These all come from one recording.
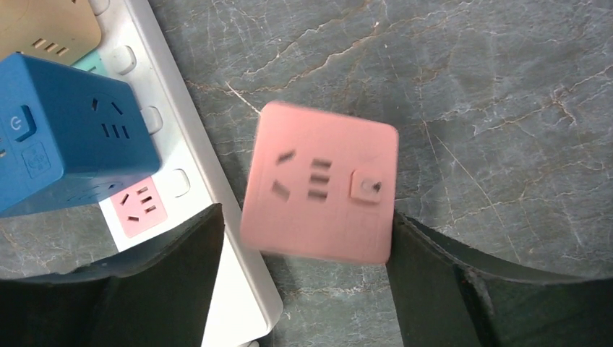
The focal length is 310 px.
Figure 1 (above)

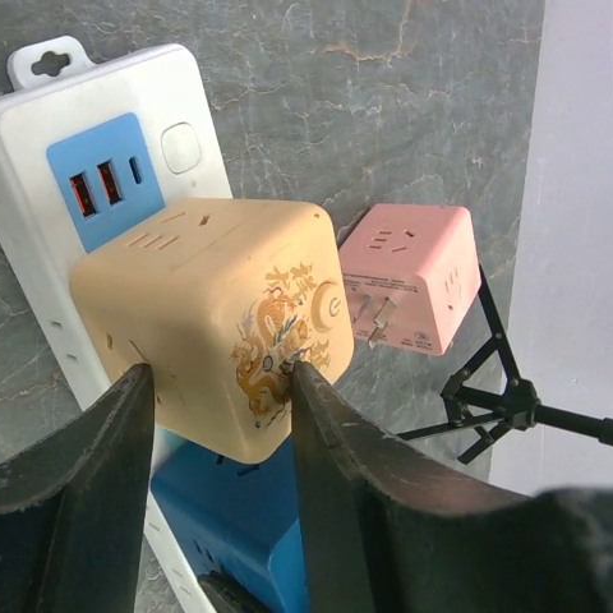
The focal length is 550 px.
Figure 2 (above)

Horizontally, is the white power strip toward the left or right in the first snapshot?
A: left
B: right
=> A
